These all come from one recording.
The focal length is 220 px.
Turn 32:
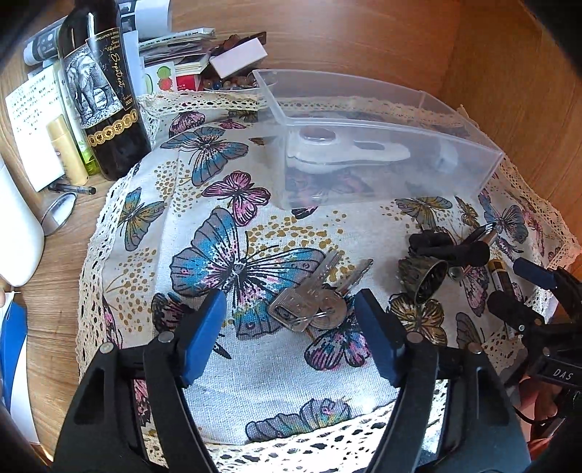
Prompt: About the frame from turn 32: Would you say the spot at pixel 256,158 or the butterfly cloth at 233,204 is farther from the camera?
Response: I think the spot at pixel 256,158.

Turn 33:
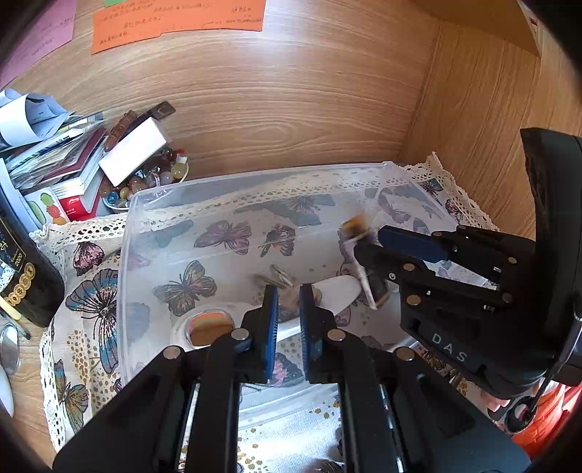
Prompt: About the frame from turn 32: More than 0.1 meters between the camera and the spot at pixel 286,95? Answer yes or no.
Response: Yes

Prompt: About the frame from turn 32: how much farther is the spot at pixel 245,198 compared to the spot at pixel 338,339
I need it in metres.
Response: Looks like 0.055 meters.

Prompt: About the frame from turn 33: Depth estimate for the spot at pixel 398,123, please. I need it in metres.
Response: The camera is 0.357 meters from the spot at pixel 398,123.

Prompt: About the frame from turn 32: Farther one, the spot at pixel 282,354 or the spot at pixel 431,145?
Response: My answer is the spot at pixel 431,145.

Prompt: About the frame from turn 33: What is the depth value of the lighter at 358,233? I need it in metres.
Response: The depth is 0.159 meters.

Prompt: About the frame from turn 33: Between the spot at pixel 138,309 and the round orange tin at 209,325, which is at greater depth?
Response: The spot at pixel 138,309 is more distant.

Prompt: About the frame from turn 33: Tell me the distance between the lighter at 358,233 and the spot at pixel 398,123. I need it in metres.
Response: About 0.331 meters.

